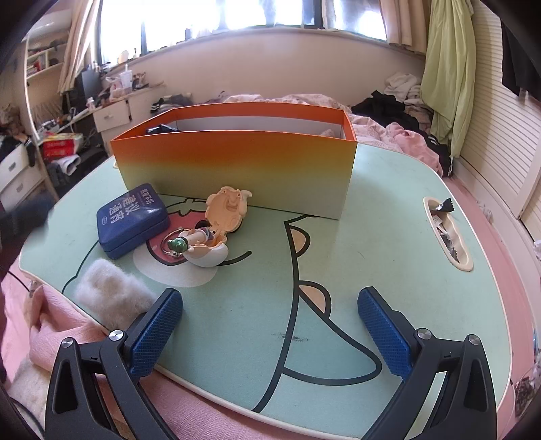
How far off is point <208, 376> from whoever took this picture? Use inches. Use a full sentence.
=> Along the camera's viewing axis, point <208, 376> is 3.6 inches out.
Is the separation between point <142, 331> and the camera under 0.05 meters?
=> no
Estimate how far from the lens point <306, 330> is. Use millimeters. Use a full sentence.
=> Point <306, 330> sits 111 millimeters from the camera.
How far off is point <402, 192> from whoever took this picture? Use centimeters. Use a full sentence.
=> The distance from the camera to point <402, 192> is 21.3 centimeters.
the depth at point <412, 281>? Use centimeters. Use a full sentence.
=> Along the camera's viewing axis, point <412, 281> is 12.8 centimeters out.
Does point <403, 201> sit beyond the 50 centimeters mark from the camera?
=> no
